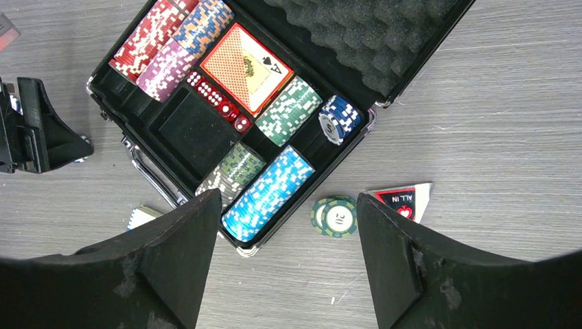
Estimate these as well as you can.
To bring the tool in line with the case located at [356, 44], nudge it right.
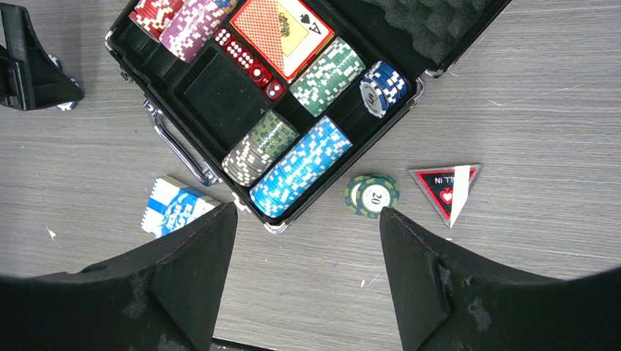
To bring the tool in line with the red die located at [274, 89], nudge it left.
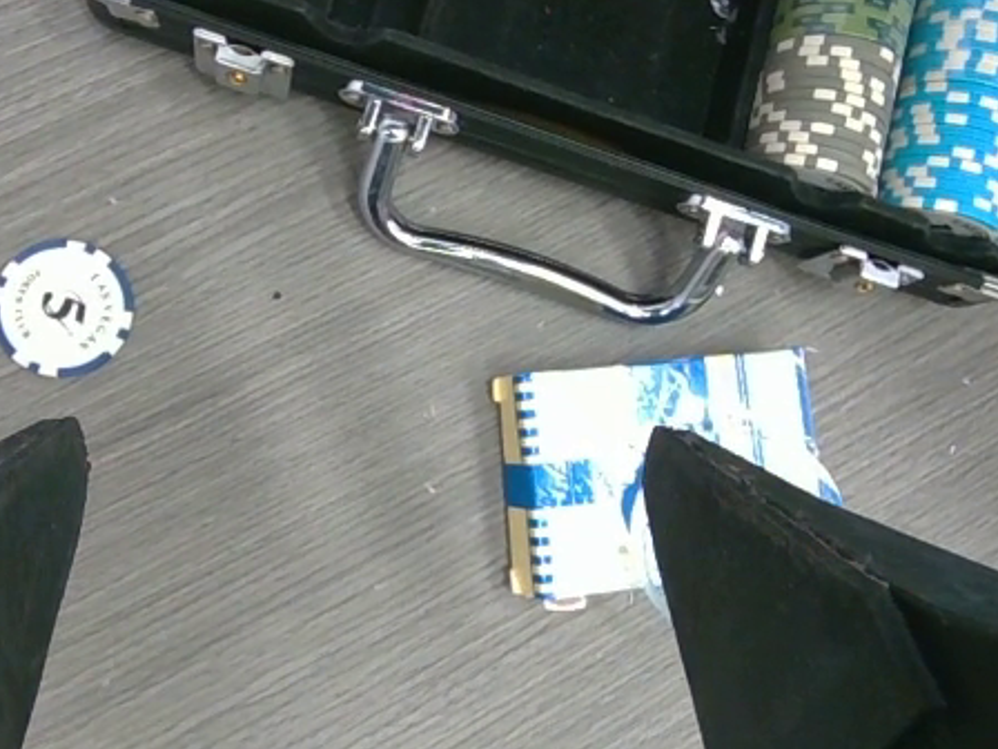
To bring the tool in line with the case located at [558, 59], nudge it right.
